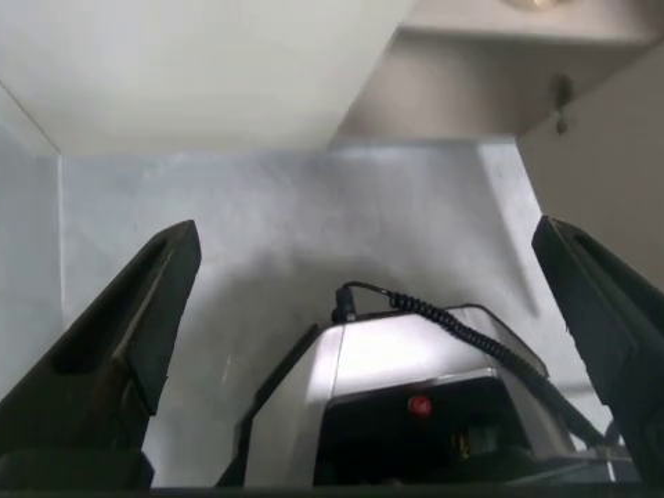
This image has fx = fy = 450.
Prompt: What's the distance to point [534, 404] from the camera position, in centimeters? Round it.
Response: 62 centimeters

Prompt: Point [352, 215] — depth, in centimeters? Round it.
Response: 85 centimeters

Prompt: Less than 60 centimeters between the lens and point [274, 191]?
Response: no

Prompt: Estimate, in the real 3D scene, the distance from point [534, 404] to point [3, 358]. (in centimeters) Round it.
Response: 67 centimeters

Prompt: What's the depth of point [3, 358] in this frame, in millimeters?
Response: 506 millimeters

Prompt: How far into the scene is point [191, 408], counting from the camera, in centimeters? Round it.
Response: 74 centimeters

